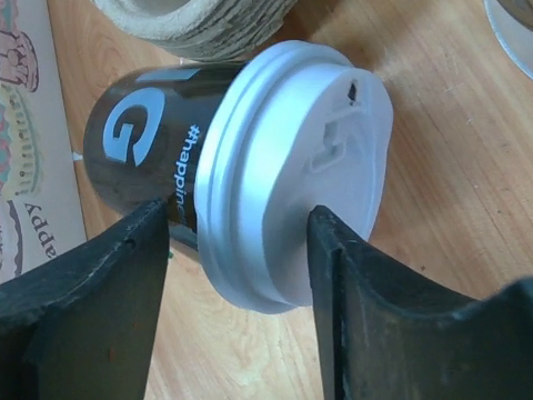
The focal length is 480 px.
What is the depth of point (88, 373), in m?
0.080
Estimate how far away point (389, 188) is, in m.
0.191
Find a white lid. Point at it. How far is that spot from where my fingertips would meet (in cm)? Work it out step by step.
Where the fingertips would meet: at (237, 213), depth ~ 14.9 cm
White lid: at (294, 147), depth ~ 13.2 cm
Ahead = object depth - fingertip depth = 13.2 - 14.9 = -1.7 cm
Right of the fingertips ~ 1.7 cm
Down from the fingertips ~ -2.0 cm
Straight-line distance = sqrt(ahead**2 + right**2 + down**2) = sqrt((-1.7)**2 + 1.7**2 + (-2.0)**2) = 3.1 cm
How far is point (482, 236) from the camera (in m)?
0.174
